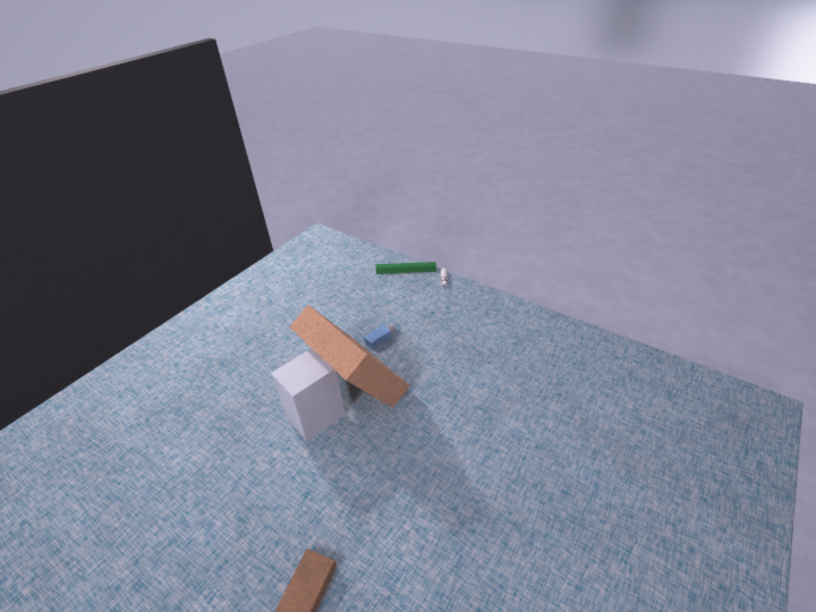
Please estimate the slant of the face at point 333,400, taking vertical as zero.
0 degrees
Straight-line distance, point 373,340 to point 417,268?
0.19 m
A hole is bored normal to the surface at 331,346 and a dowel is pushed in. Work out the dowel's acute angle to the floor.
61 degrees
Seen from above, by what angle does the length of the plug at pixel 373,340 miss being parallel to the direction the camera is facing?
48 degrees
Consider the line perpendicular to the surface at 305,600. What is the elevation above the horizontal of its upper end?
90 degrees
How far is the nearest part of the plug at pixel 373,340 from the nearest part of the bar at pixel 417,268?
0.14 m
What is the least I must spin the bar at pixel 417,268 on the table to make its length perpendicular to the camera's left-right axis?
89 degrees
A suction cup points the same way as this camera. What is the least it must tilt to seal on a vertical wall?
41 degrees
